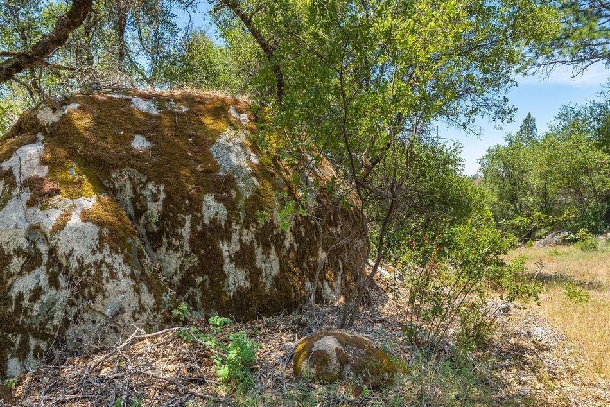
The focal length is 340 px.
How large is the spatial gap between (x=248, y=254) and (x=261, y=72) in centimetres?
241

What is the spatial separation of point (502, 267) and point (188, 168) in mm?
4489

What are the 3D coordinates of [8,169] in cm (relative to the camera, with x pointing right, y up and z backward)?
(-378, 44, -451)

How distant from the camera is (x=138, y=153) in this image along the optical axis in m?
5.01

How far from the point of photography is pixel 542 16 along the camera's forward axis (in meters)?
7.94

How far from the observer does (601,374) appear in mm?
3932

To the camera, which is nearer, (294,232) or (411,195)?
(294,232)

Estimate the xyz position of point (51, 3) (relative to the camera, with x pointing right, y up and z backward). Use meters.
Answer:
(-6.77, 5.33, -9.46)

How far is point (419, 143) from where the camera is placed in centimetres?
622

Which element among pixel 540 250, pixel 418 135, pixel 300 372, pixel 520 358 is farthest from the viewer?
pixel 540 250

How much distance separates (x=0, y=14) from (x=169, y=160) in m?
7.61

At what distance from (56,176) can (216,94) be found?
2.93 m

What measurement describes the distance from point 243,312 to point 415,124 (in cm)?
328

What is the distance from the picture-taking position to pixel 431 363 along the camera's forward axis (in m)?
3.83

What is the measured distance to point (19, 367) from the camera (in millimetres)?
3514

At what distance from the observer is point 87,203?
4.30 m

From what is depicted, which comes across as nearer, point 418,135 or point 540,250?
point 418,135

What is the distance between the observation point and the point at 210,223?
480 centimetres

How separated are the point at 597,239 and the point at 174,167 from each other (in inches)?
668

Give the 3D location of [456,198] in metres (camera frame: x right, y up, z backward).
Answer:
(3.39, 0.12, -7.61)

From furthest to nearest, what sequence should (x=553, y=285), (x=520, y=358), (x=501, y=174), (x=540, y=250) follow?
(x=501, y=174)
(x=540, y=250)
(x=553, y=285)
(x=520, y=358)

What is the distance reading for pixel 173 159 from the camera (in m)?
5.12
